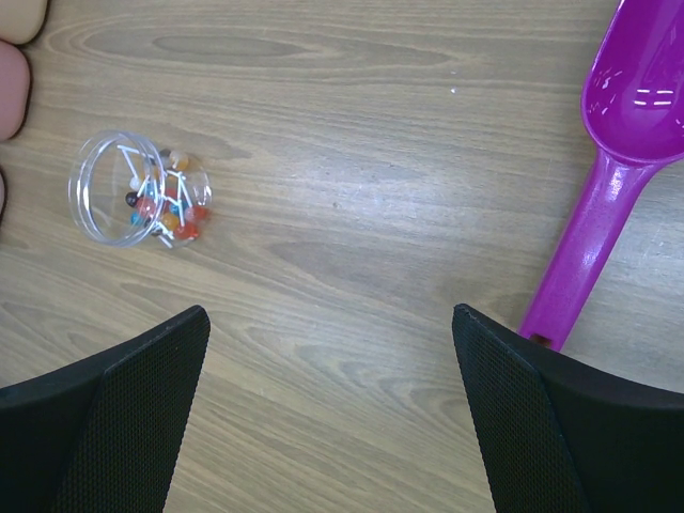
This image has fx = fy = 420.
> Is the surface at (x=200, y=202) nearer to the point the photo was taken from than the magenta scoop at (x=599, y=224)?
no
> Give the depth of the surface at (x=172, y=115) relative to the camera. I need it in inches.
13.9 in
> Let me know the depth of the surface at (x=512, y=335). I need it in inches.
4.4 in
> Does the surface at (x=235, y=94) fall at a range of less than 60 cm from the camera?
yes
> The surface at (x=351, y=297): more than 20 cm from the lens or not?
yes
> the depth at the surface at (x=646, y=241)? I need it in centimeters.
21.4 cm
